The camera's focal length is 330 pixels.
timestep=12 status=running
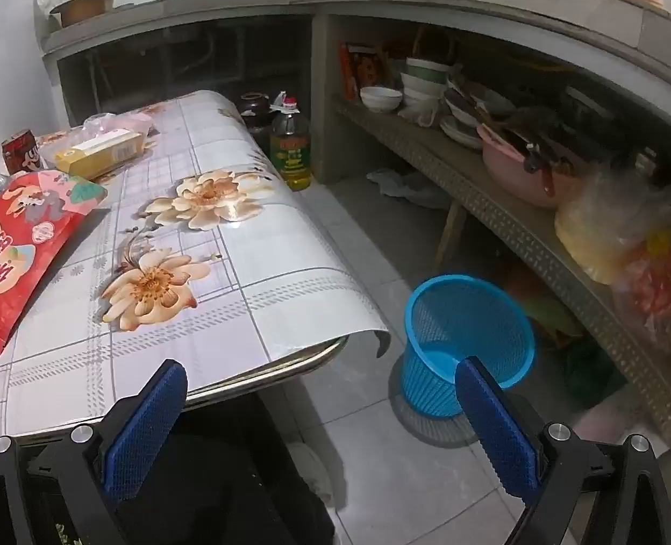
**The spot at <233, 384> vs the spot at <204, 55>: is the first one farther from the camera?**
no

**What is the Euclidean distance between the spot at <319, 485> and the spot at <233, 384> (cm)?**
42.5

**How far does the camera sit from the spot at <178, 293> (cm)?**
21.2

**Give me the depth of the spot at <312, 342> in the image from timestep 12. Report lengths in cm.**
19.0

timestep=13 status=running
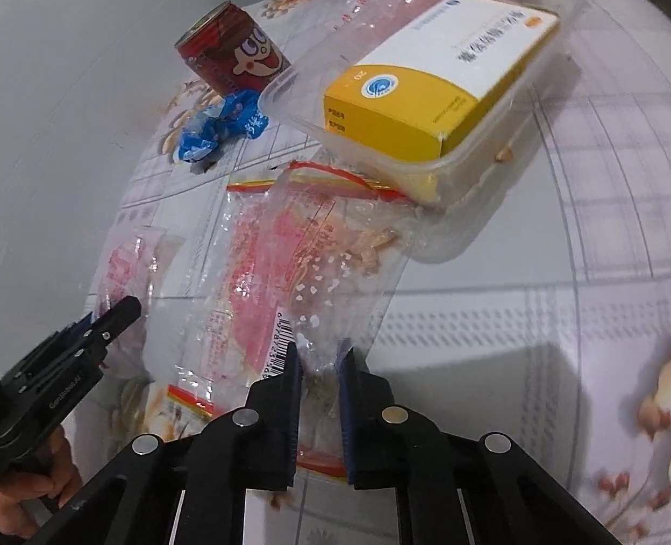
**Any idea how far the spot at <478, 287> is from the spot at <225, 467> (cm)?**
10.4

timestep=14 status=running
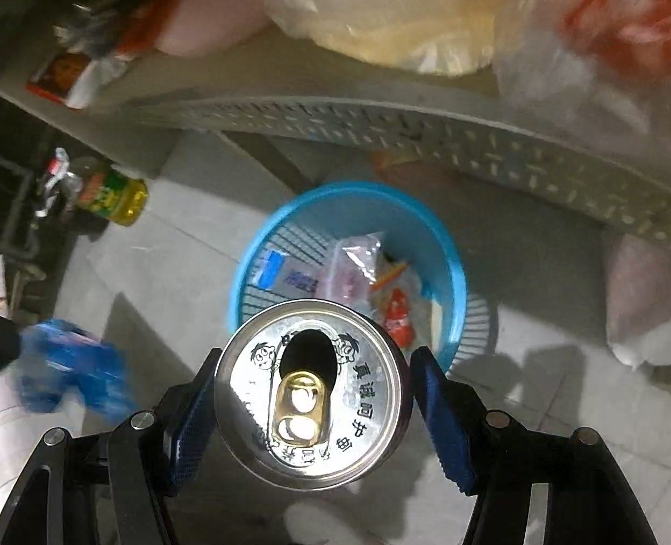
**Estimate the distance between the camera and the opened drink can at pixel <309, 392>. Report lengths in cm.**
8.5

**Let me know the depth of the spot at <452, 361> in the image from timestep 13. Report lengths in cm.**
11.3

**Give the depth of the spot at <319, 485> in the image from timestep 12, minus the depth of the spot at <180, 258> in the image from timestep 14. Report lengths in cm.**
-31.0

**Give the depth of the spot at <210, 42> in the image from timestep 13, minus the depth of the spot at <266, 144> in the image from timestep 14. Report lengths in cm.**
-32.7

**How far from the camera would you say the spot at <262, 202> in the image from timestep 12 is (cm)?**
29.6

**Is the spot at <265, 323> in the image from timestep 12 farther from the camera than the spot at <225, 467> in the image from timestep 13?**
yes

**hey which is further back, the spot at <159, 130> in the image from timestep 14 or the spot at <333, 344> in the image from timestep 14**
spot at <159, 130> in the image from timestep 14

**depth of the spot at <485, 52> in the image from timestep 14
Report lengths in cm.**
13.4

